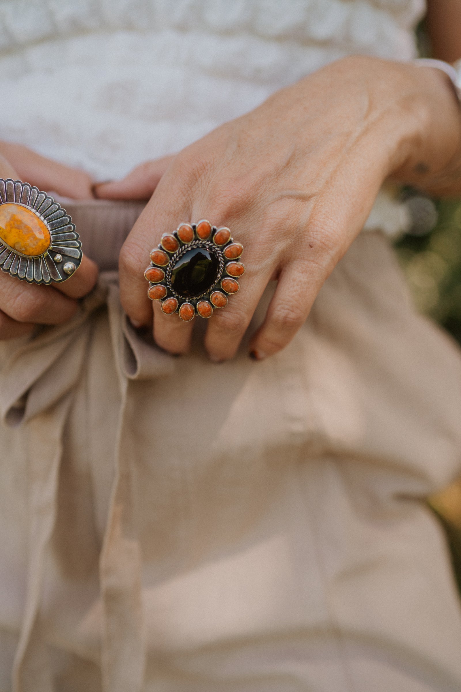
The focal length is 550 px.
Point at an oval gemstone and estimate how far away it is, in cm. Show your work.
Location: (195, 273)
Opposite edges: (177, 294), (211, 252)
Size in the image = √((211 − 177)² + (294 − 252)²) = 54 px
Physical size ≈ 2.2 cm
Depth = focal length × physical size / size in the image = 550 × 2.2 / 54 = 22.4 cm
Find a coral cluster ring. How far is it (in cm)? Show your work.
Location: (195, 270)
Opposite edges: (162, 310), (230, 232)
Size in the image = √((230 − 162)² + (310 − 232)²) = 103 px
Physical size ≈ 4.3 cm
Depth = focal length × physical size / size in the image = 550 × 4.3 / 103 = 23.0 cm
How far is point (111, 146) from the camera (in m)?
0.29
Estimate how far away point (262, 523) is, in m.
0.31
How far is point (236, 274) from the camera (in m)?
0.23
